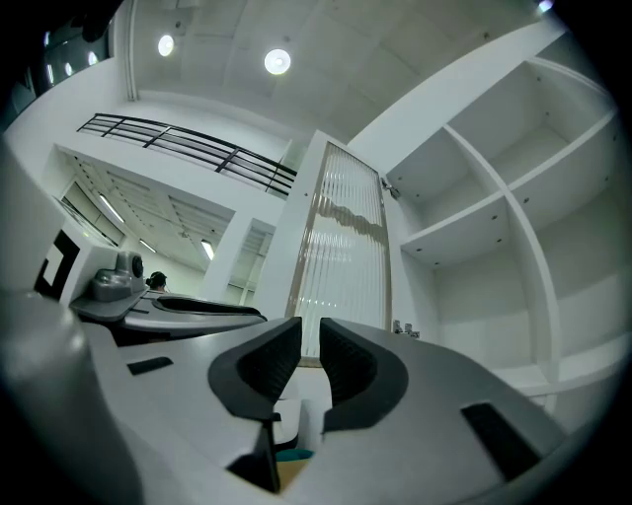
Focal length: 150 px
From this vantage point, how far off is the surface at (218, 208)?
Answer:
About 1652 mm from the camera.
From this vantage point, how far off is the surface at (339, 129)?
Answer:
About 3164 mm from the camera.
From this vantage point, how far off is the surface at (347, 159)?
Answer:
About 415 mm from the camera.
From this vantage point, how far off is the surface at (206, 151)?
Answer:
About 1848 mm from the camera.
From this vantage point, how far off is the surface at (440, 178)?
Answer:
About 434 mm from the camera.
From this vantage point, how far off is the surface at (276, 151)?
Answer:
About 2906 mm from the camera.
